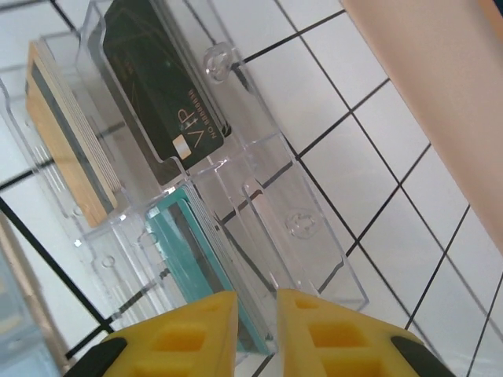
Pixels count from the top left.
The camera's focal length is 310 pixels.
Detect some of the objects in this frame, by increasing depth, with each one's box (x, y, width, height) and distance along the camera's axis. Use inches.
- black VIP card: [103, 0, 123, 185], 6.0 in
- clear plastic card holder: [0, 0, 368, 353], 9.7 in

